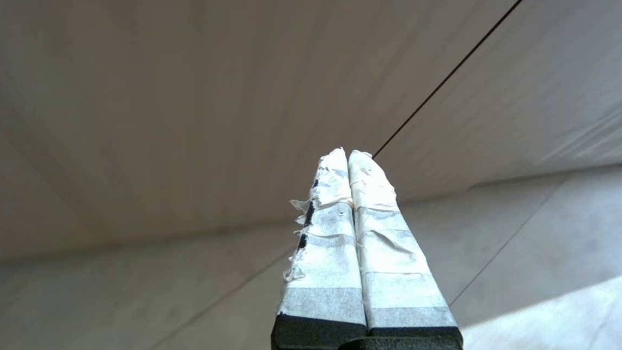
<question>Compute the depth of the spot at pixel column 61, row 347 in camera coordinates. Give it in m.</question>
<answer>0.615 metres</answer>
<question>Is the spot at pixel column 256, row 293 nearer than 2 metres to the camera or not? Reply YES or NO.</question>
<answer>YES</answer>
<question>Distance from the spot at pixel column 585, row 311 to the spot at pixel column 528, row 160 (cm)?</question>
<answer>51.2 centimetres</answer>
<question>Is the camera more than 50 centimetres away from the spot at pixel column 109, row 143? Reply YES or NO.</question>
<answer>NO</answer>
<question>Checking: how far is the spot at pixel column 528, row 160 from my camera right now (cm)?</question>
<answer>85.0 centimetres</answer>
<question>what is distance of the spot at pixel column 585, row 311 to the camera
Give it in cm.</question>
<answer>97.6 centimetres</answer>
